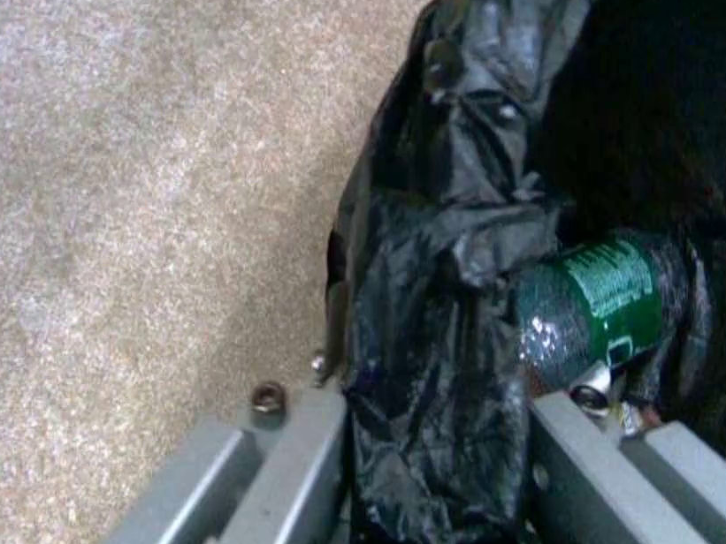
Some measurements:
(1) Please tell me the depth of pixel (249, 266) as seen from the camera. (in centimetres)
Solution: 31.5 cm
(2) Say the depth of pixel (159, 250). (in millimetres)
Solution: 296 mm
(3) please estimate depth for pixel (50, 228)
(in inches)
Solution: 10.9 in
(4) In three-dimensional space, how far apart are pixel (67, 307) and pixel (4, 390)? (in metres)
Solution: 0.049 m
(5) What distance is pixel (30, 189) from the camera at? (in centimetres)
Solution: 27.4 cm
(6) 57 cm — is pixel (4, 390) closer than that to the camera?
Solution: yes
